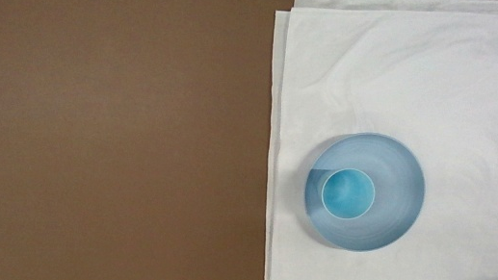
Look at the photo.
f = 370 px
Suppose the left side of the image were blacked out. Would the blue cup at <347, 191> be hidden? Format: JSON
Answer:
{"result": "no"}
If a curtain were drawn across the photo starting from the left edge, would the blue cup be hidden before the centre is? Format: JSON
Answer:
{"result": "no"}
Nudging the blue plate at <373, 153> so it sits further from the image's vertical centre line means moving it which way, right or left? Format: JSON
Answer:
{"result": "right"}
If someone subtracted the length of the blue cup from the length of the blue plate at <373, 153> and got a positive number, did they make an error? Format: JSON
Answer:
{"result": "no"}
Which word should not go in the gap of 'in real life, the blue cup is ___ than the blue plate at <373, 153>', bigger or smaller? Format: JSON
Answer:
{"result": "bigger"}
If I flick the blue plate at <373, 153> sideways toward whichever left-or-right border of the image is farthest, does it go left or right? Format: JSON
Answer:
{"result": "left"}
